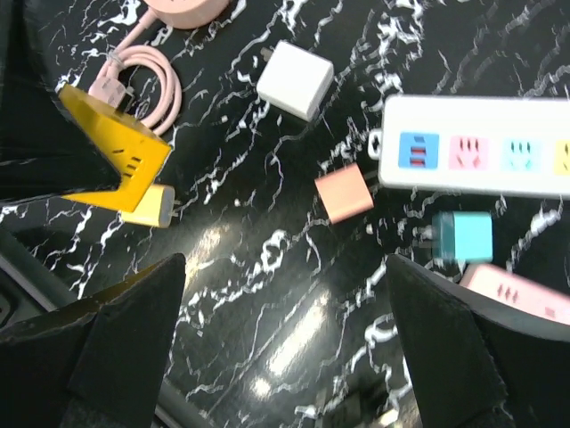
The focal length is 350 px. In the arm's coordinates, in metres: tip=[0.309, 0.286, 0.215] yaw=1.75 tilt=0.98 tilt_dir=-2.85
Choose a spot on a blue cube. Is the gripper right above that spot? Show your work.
Blue cube: pixel (461, 234)
Where the gripper would land: (320, 256)
Gap right in the image ≈ 0.125 m
Gap up in the image ≈ 0.019 m
Image right, in the arm's axes = (cos(yaw), sin(yaw)) = (cos(1.75), sin(1.75)) = (-0.178, 0.984)
Image up, in the arm's axes = (-sin(yaw), cos(yaw)) = (-0.984, -0.178)
Move = gap right · image right + gap up · image up = 0.125 · (-0.178, 0.984) + 0.019 · (-0.984, -0.178) = (-0.041, 0.120) m
New position = tip + move = (0.309, 0.286) + (-0.041, 0.120) = (0.268, 0.406) m
Distance to move = √((-0.041)² + 0.120²) = 0.127 m
Lined up (within 0.02 m)? 0.127 ≥ 0.02, so no
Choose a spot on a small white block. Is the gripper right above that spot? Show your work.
Small white block: pixel (296, 79)
Where the gripper would land: (320, 256)
Gap right in the image ≈ -0.017 m
Gap up in the image ≈ 0.165 m
Image right, in the arm's axes = (cos(yaw), sin(yaw)) = (cos(1.75), sin(1.75)) = (-0.178, 0.984)
Image up, in the arm's axes = (-sin(yaw), cos(yaw)) = (-0.984, -0.178)
Move = gap right · image right + gap up · image up = -0.017 · (-0.178, 0.984) + 0.165 · (-0.984, -0.178) = (-0.159, -0.046) m
New position = tip + move = (0.309, 0.286) + (-0.159, -0.046) = (0.150, 0.240) m
Distance to move = √((-0.159)² + (-0.046)²) = 0.166 m
Lined up (within 0.02 m)? 0.166 ≥ 0.02, so no
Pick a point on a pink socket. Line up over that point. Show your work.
Pink socket: pixel (468, 151)
Where the gripper would land: (320, 256)
Gap right in the image ≈ 0.132 m
Gap up in the image ≈ 0.090 m
Image right, in the arm's axes = (cos(yaw), sin(yaw)) = (cos(1.75), sin(1.75)) = (-0.178, 0.984)
Image up, in the arm's axes = (-sin(yaw), cos(yaw)) = (-0.984, -0.178)
Move = gap right · image right + gap up · image up = 0.132 · (-0.178, 0.984) + 0.090 · (-0.984, -0.178) = (-0.112, 0.114) m
New position = tip + move = (0.309, 0.286) + (-0.112, 0.114) = (0.197, 0.400) m
Distance to move = √((-0.112)² + 0.114²) = 0.160 m
Lined up to begin with (within 0.02 m)? 0.160 ≥ 0.02, so no
